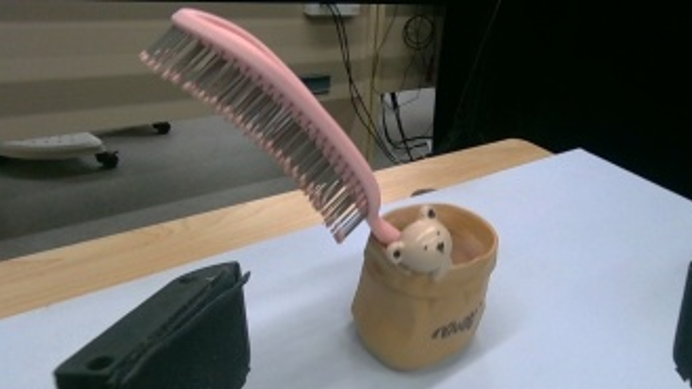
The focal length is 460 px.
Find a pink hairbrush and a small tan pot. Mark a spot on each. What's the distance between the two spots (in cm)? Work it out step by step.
Pink hairbrush: pixel (259, 108), depth ≈ 17.7 cm
Small tan pot: pixel (423, 289), depth ≈ 24.1 cm
Difference across the image ≈ 10.0 cm
Depth difference = 24.1 − 17.7 = 6.4 cm
Total distance = √(difference across the image² + depth difference²) = √(10.0² + 6.4²) = 11.9 cm
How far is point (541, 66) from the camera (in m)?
1.51
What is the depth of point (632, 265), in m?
0.41
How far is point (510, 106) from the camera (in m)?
1.54
